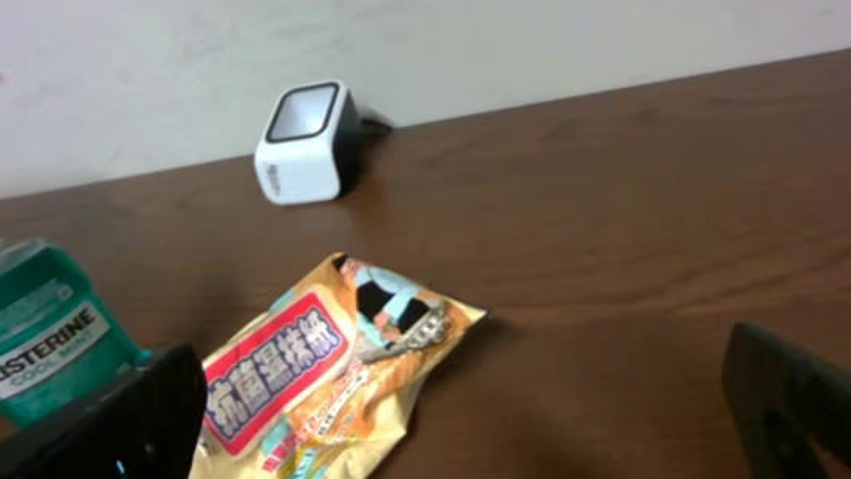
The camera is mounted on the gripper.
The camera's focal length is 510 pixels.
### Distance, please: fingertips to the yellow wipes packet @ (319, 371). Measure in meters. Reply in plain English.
The Euclidean distance from the gripper fingertips to the yellow wipes packet @ (319, 371) is 0.192 meters.

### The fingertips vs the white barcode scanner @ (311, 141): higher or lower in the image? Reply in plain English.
The fingertips are lower in the image.

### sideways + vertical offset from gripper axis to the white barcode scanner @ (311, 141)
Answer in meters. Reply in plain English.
To center the white barcode scanner @ (311, 141) on the tool axis, the gripper moves 0.141 meters to the left and 0.089 meters down.

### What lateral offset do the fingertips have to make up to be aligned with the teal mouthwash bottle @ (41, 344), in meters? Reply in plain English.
The lateral move that lines the hand up with the teal mouthwash bottle @ (41, 344) is 0.216 meters to the left.

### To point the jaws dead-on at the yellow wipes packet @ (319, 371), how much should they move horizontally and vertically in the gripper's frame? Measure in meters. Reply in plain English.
The alignment correction needed for the yellow wipes packet @ (319, 371) in the end effector's frame is 0.070 meters to the left and 0.122 meters down.

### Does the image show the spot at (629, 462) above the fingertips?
No.

